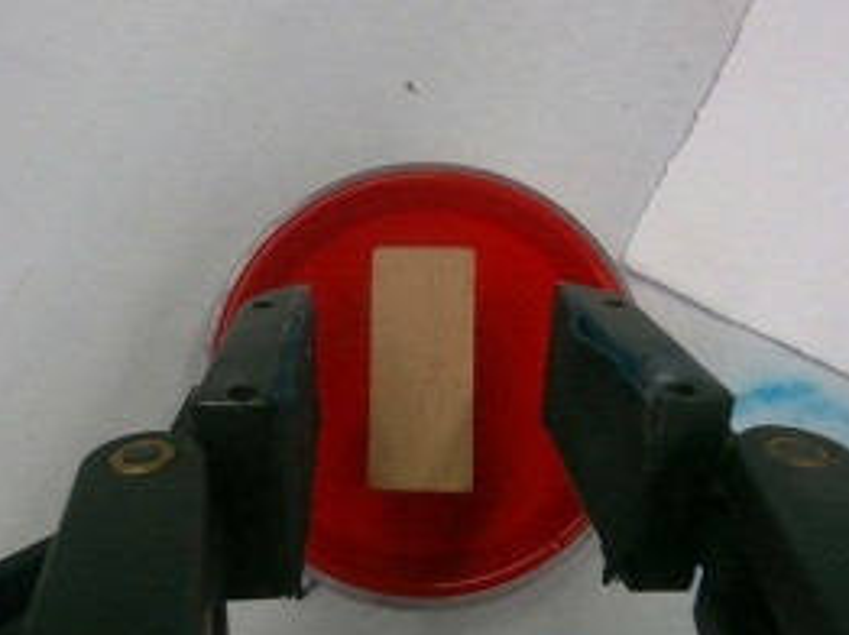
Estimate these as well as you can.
> depth of the small wooden block
No need to be exact.
approx. 0.10 m
> how big is the small wooden block lengthwise
No need to be exact.
approx. 0.03 m
> Planning a pinch grasp: is the small wooden block narrower than the 0.03 m finger gap?
yep
